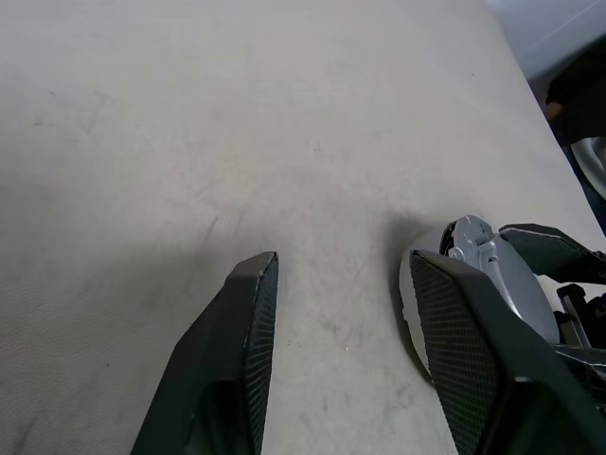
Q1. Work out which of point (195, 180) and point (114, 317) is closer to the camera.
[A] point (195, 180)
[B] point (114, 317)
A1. [B] point (114, 317)

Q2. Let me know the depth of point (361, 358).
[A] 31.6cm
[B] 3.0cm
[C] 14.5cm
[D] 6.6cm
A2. [C] 14.5cm

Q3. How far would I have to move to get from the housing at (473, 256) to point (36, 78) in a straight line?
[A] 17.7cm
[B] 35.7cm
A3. [A] 17.7cm

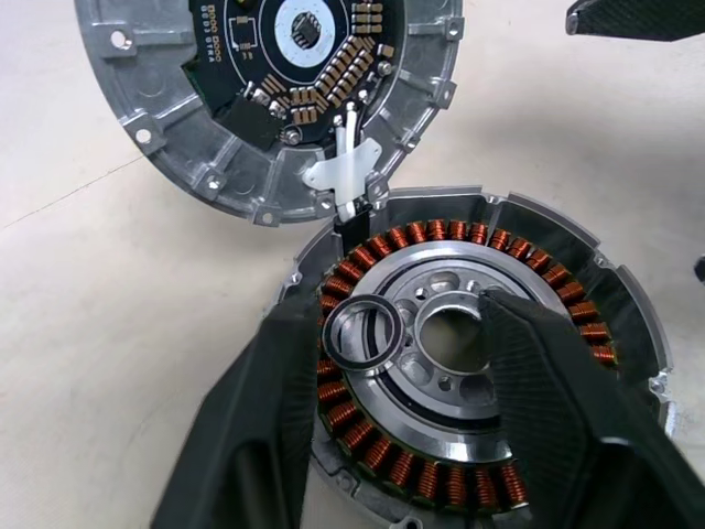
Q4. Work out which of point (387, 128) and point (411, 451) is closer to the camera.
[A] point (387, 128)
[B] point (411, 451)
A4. [B] point (411, 451)

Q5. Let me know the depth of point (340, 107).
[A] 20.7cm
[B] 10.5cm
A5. [B] 10.5cm

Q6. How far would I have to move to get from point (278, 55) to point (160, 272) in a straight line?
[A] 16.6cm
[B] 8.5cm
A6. [B] 8.5cm

